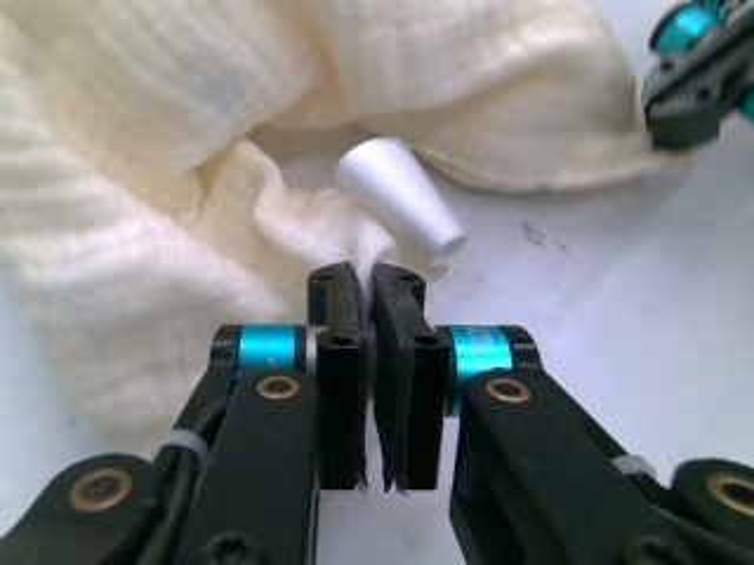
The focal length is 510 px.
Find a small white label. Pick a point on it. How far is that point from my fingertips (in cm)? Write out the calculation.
Where the fingertips would meet: pixel (354, 316), depth ≈ 11.4 cm
Small white label: pixel (397, 208), depth ≈ 14.3 cm
Forward = object depth - fingertip depth = 14.3 - 11.4 = 2.9 cm
Right of the fingertips ≈ 1.4 cm
Down from the fingertips ≈ -2.8 cm
Straight-line distance = √(forward² + right² + down²) = √(2.9² + 1.4² + (-2.8)²) = 4.3 cm
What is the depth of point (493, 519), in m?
0.069
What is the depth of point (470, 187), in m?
0.175
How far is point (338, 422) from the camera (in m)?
0.081
